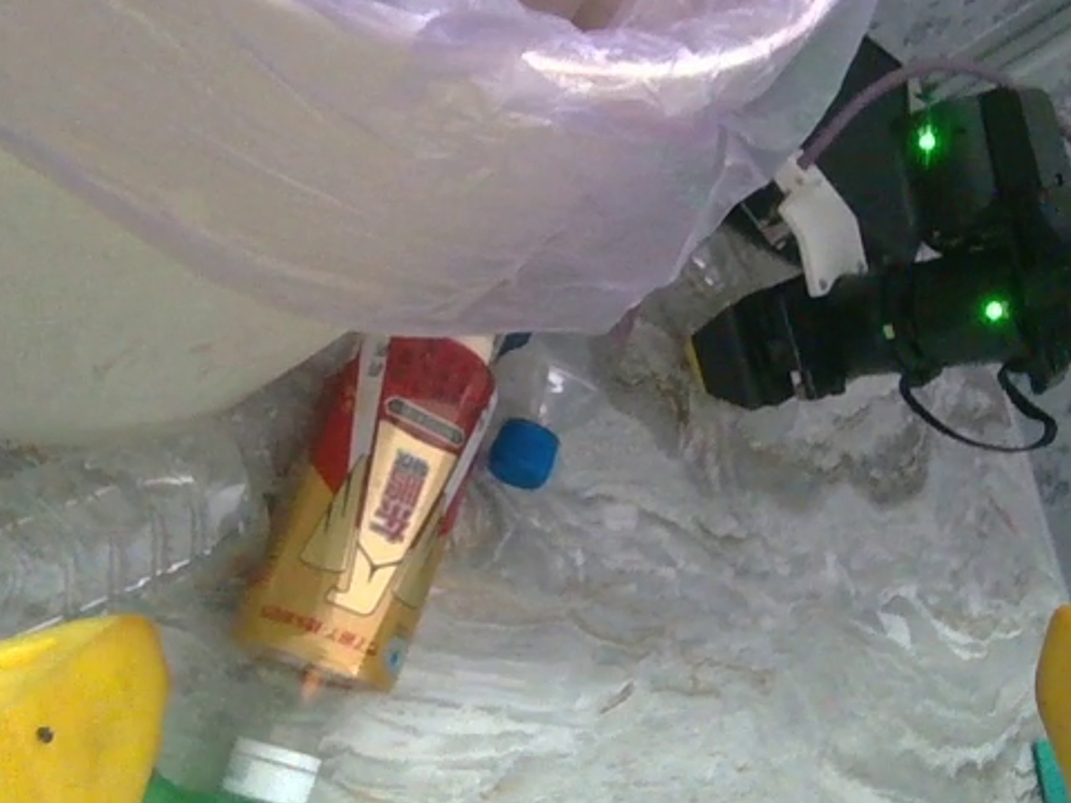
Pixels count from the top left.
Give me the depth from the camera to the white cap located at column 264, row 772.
11.7 inches

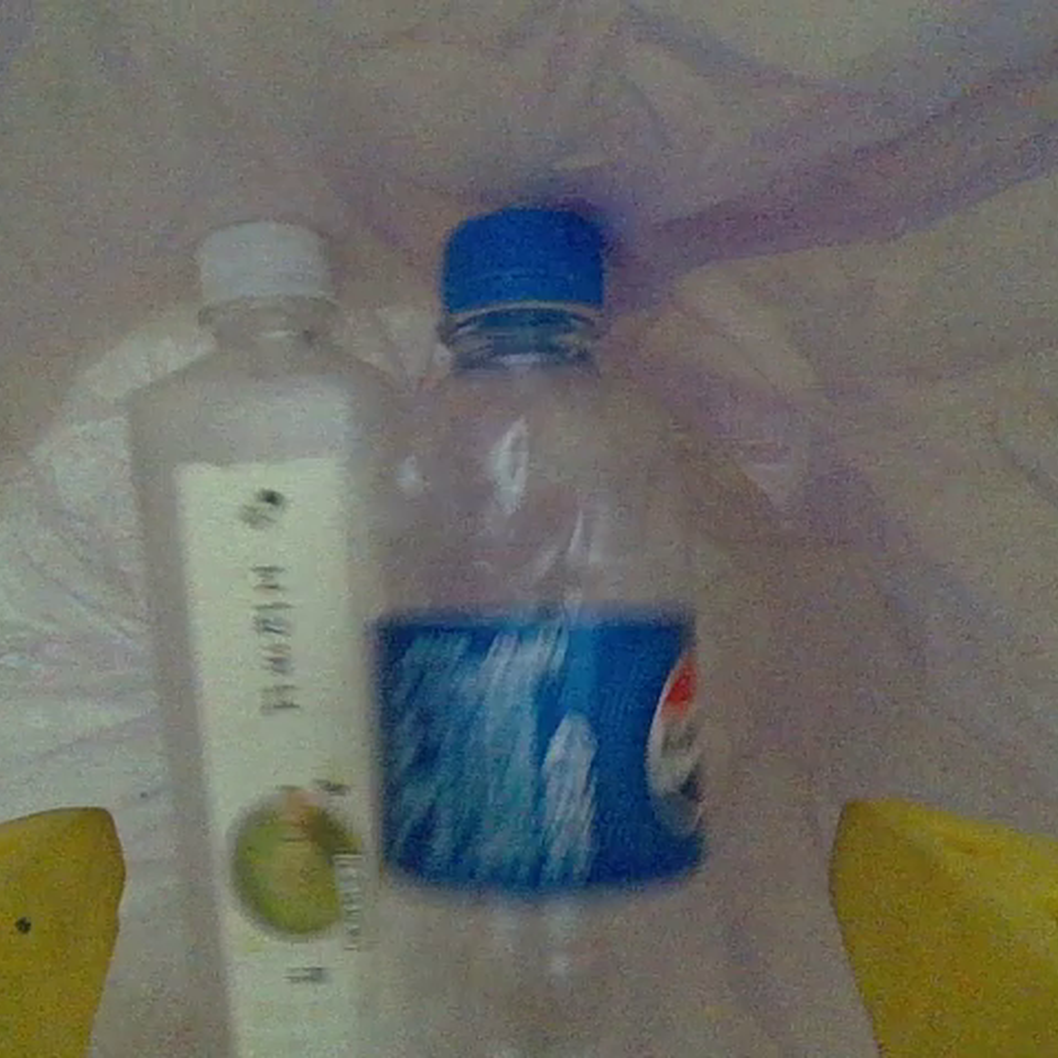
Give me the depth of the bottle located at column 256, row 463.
6.9 inches

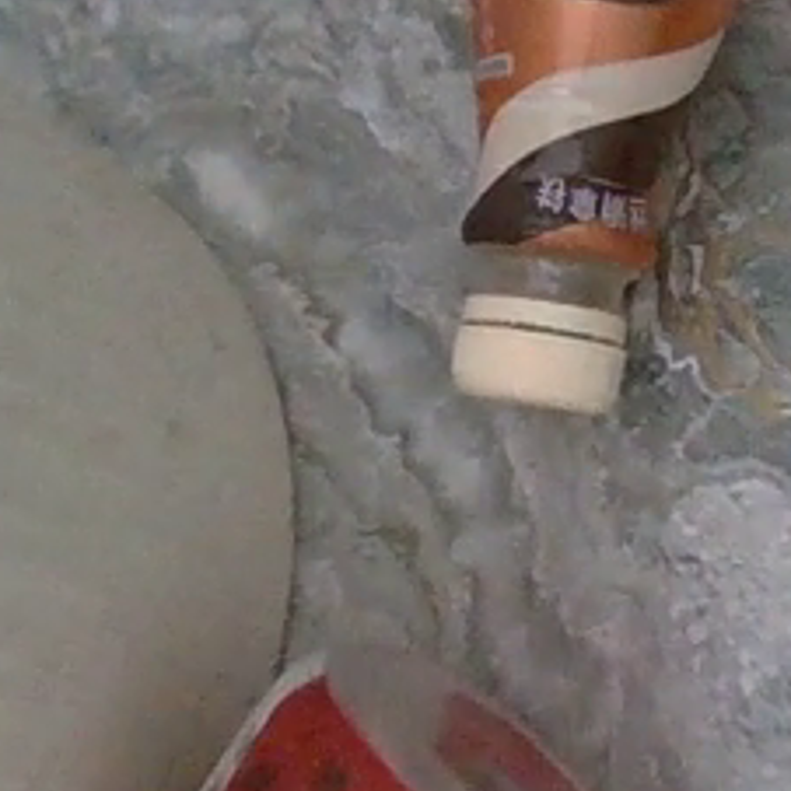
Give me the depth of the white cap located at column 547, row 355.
9.7 inches

